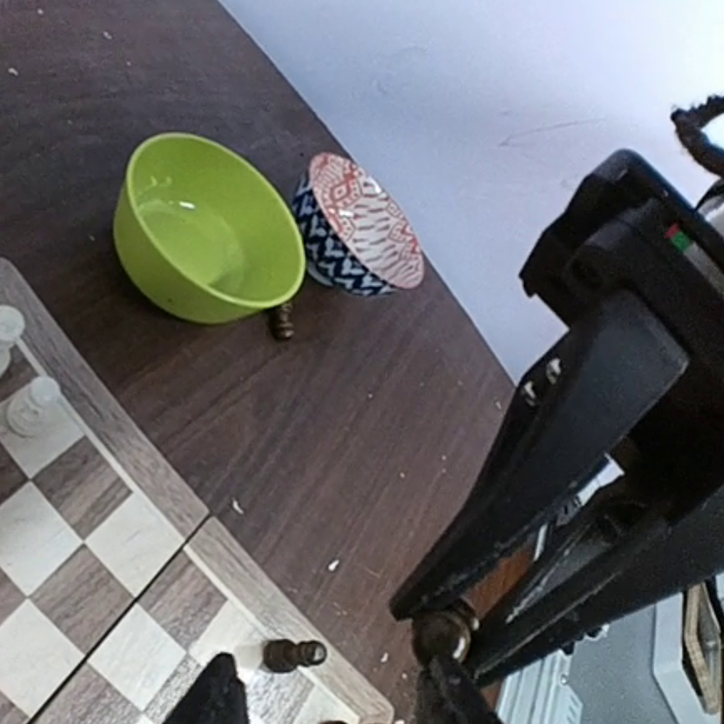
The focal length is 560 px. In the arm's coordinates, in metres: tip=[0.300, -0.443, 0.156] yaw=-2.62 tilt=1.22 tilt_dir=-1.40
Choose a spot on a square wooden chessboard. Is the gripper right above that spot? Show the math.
Square wooden chessboard: pixel (22, 621)
Where the gripper would land: (99, 695)
Gap right in the image ~ -0.032 m
Gap up in the image ~ 0.018 m
Image right, in the arm's axes = (cos(yaw), sin(yaw)) = (cos(-2.62), sin(-2.62)) = (-0.867, -0.498)
Image up, in the arm's axes = (-sin(yaw), cos(yaw)) = (0.498, -0.867)
Move = gap right * image right + gap up * image up = -0.032 * (-0.867, -0.498) + 0.018 * (0.498, -0.867) = (0.037, 0.000) m
Target = tip + move = (0.300, -0.443) + (0.037, 0.000) = (0.337, -0.443) m
Distance to move = sqrt(0.037**2 + 0.000**2) = 0.037 m
Lined up (within 0.02 m)? 0.037 >= 0.02, so no
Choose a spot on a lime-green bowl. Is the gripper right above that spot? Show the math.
Lime-green bowl: pixel (207, 242)
Where the gripper would land: (99, 695)
Gap right in the image ~ 0.008 m
Gap up in the image ~ 0.245 m
Image right, in the arm's axes = (cos(yaw), sin(yaw)) = (cos(-2.62), sin(-2.62)) = (-0.867, -0.498)
Image up, in the arm's axes = (-sin(yaw), cos(yaw)) = (0.498, -0.867)
Move = gap right * image right + gap up * image up = 0.008 * (-0.867, -0.498) + 0.245 * (0.498, -0.867) = (0.115, -0.216) m
Target = tip + move = (0.300, -0.443) + (0.115, -0.216) = (0.415, -0.659) m
Distance to move = sqrt(0.115**2 + (-0.216)**2) = 0.245 m
Lined up (within 0.02 m)? 0.245 >= 0.02, so no
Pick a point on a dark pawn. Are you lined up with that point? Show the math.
Dark pawn: pixel (282, 654)
Where the gripper would land: (99, 695)
Gap right in the image ~ 0.072 m
Gap up in the image ~ 0.028 m
Image right, in the arm's axes = (cos(yaw), sin(yaw)) = (cos(-2.62), sin(-2.62)) = (-0.867, -0.498)
Image up, in the arm's axes = (-sin(yaw), cos(yaw)) = (0.498, -0.867)
Move = gap right * image right + gap up * image up = 0.072 * (-0.867, -0.498) + 0.028 * (0.498, -0.867) = (-0.048, -0.060) m
Target = tip + move = (0.300, -0.443) + (-0.048, -0.060) = (0.252, -0.503) m
Distance to move = sqrt((-0.048)**2 + (-0.060)**2) = 0.077 m
Lined up (within 0.02 m)? 0.077 >= 0.02, so no
